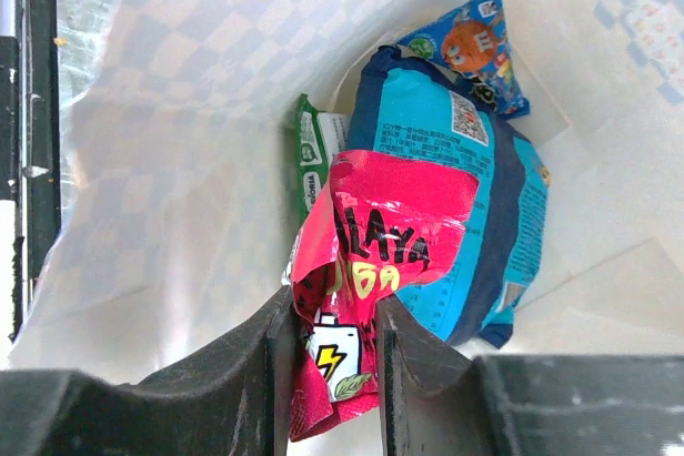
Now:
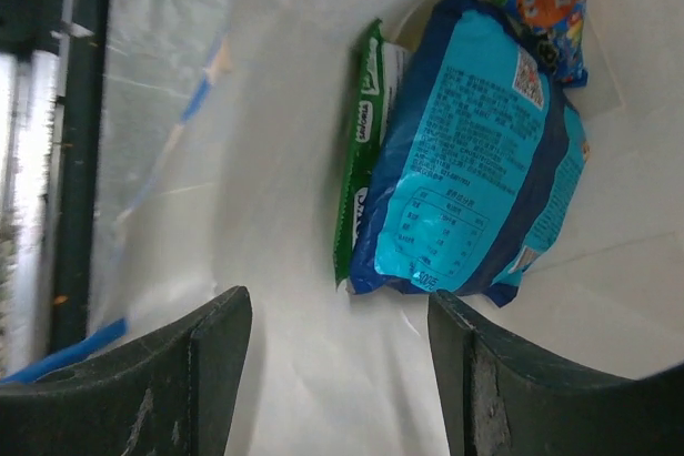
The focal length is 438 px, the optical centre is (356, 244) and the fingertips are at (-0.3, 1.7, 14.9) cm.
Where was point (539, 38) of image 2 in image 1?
[472, 81]
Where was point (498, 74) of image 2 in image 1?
[435, 122]
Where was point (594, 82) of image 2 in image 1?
[537, 109]
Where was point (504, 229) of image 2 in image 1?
[479, 269]
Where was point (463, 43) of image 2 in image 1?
[395, 100]
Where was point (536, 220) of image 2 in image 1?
[511, 253]
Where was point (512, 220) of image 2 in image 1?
[485, 259]
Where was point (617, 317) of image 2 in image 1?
[625, 336]
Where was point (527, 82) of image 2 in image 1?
[467, 123]
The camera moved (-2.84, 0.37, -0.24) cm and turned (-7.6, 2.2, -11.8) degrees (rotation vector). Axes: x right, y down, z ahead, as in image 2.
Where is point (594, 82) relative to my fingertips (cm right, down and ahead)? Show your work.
Match in image 1: (537, 109)
Lens distortion: small
With the camera's turn undone = (537, 109) rotated by (7.6, -2.2, 11.8) degrees = (556, 86)
Disparity in x = 556 − 594 = -38 px
Pixels from centre = 556 − 356 = 200 px
Depth = (focal length × move right − pixels from centre × move ahead) / disparity = (438 × (-2.84) − 200 × (-0.24)) / (-38) = (-1243.92 − (-48)) / (-38) = -1195.92 / (-38) = 31.5 cm
Right of the camera ≈ 17.4 cm
Down from the camera ≈ -11.8 cm
From the fingertips = (right, down, depth) − fingertips = (17.4, -11.8, 31.5) − (-0.3, 1.7, 14.9) = (17.7, -13.5, 16.6) cm
Would closing now pinch that exact spot? no
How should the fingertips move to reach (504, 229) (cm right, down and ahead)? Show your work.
Match in image 1: (479, 269)
Lens distortion: small
With the camera's turn undone = (479, 269) rotated by (7.6, -2.2, 11.8) degrees = (459, 234)
Disparity in x = 459 − 504 = -45 px
Pixels from centre = 459 − 356 = 103 px
Depth = (focal length × move right − pixels from centre × move ahead) / disparity = (438 × (-2.84) − 103 × (-0.24)) / (-45) = (-1243.92 − (-24.72)) / (-45) = -1219.2 / (-45) = 27.1 cm
Right of the camera = (x − centre x) × depth / focal length = (504 − 356) × 27.1 / 438 = 9.2 cm
Down from the camera = (y − centre y) × depth / focal length = (229 − 244) × 27.1 / 438 = -0.9 cm
From the fingertips = (right, down, depth) − fingertips = (9.2, -0.9, 27.1) − (-0.3, 1.7, 14.9) = (9.5, -2.6, 12.2) cm
Would closing now pinch that exact spot? no
